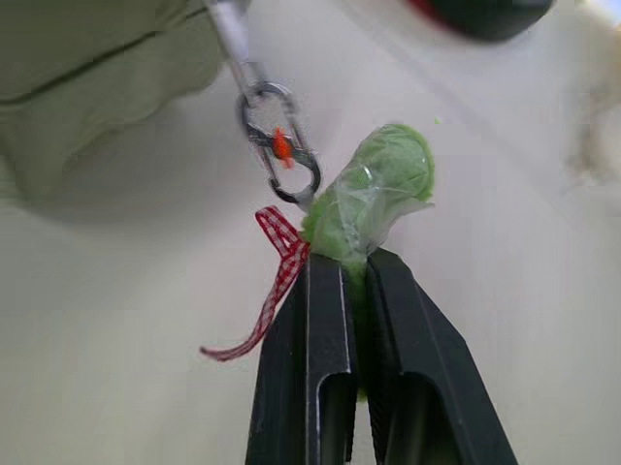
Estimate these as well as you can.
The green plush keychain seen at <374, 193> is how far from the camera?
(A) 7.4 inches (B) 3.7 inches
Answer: B
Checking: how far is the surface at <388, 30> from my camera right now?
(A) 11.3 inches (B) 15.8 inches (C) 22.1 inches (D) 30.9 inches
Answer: A
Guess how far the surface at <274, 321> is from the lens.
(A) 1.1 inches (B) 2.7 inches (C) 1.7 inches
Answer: B
